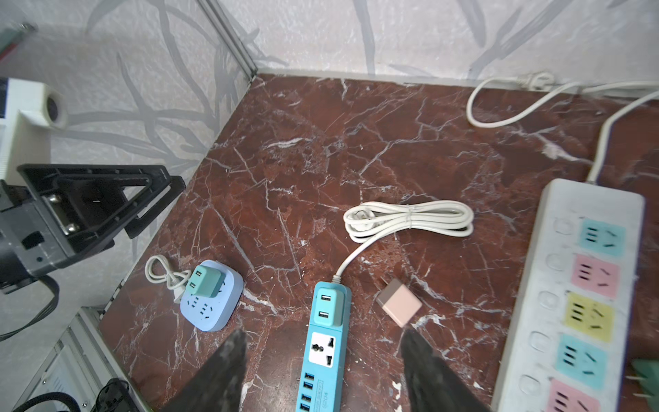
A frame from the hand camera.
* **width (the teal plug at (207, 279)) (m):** 0.05
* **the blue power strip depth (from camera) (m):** 0.30
